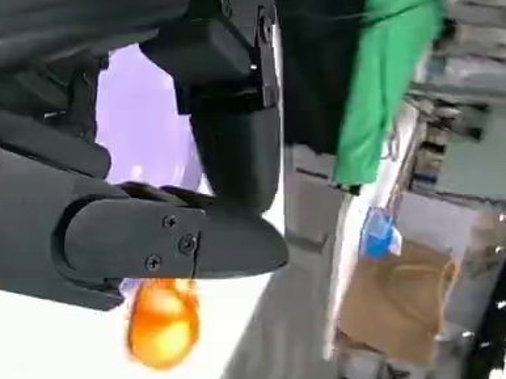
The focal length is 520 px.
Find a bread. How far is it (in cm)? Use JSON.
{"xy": [161, 323], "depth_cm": 45.3}
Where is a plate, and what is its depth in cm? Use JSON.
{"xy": [146, 119], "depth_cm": 41.0}
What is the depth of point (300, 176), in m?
1.008
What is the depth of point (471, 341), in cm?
489.4
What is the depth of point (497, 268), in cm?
510.1
